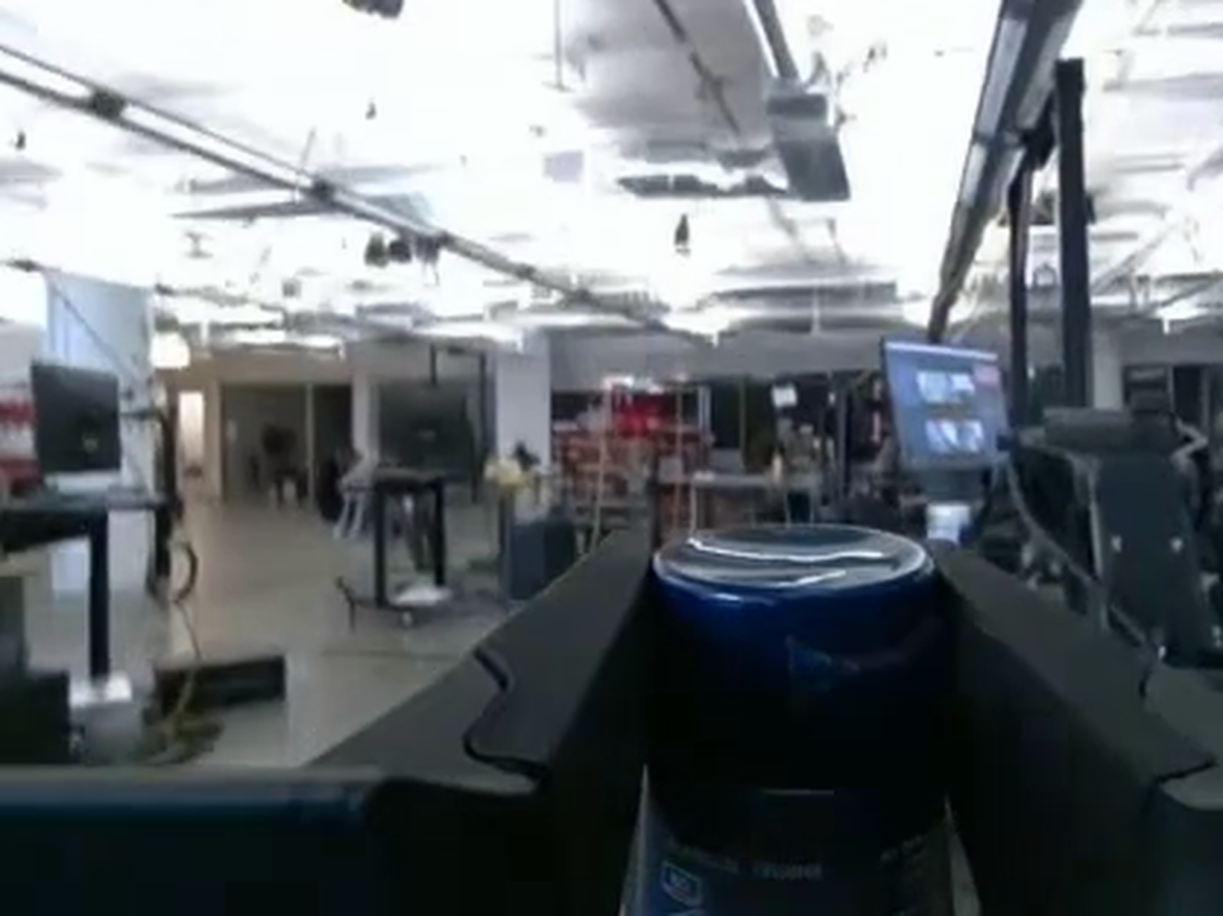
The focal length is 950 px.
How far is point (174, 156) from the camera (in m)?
5.043
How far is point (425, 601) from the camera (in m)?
5.863
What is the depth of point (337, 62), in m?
4.197
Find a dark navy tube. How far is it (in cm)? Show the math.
Position in the image: (794, 838)
Opposite edges: (653, 738), (943, 738)
Size in pixels = 943 - 653 = 290 px
Real size ≈ 2.8 cm
Distance from the camera = focal length · real size / size in pixels = 950 · 2.8 / 290 = 9.2 cm
